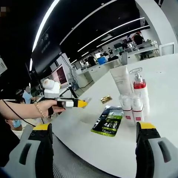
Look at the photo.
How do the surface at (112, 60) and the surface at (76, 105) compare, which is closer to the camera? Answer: the surface at (76, 105)
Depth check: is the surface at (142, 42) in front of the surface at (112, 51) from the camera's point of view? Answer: yes
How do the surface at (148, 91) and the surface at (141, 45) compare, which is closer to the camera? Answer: the surface at (148, 91)
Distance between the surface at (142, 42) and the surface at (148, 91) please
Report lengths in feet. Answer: 13.9 feet
